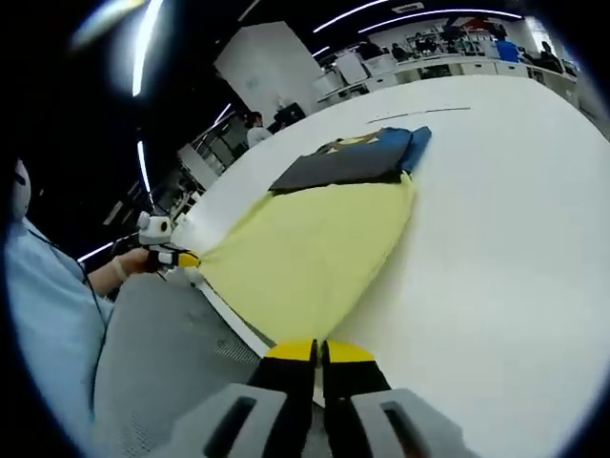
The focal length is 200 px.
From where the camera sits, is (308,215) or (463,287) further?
(308,215)

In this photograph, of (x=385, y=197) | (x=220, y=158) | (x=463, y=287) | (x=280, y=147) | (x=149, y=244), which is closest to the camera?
(x=463, y=287)

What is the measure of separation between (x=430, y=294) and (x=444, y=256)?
1.48 inches

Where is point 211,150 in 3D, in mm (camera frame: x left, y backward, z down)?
(2949, -4736, -2636)

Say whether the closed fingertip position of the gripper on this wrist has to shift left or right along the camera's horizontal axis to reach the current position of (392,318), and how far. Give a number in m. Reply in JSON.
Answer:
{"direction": "right", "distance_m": 0.048}

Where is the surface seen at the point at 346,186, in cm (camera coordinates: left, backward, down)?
(-4.5, -28.0, -8.1)

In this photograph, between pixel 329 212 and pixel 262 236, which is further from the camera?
pixel 262 236

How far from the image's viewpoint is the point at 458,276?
4.98 inches

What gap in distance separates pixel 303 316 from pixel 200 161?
6.140 meters

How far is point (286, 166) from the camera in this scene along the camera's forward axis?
22.22 inches

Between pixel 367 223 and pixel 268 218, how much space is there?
0.203 metres

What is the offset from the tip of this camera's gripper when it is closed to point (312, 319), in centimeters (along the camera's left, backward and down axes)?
(1.4, -3.8, 1.0)

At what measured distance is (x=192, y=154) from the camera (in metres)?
4.563

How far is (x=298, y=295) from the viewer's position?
194mm

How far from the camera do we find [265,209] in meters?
0.397

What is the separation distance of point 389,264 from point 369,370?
116 mm

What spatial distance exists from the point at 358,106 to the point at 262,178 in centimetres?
48.3

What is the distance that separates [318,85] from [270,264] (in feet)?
9.127

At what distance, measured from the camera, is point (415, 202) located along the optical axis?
20.6 cm

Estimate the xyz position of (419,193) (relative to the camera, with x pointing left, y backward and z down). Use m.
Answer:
(-0.124, -0.211, -0.059)

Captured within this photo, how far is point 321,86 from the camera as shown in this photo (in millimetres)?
2057

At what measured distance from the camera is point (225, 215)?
24.16 inches

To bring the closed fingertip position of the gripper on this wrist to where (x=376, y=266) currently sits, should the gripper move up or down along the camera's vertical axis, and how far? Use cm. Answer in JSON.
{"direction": "up", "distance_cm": 3.6}

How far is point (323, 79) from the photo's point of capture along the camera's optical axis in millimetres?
1942

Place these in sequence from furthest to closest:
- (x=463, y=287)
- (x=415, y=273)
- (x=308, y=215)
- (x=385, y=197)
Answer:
1. (x=308, y=215)
2. (x=385, y=197)
3. (x=415, y=273)
4. (x=463, y=287)

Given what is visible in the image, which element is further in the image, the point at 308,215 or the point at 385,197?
the point at 308,215

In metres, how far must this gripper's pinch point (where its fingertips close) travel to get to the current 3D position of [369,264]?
0.065
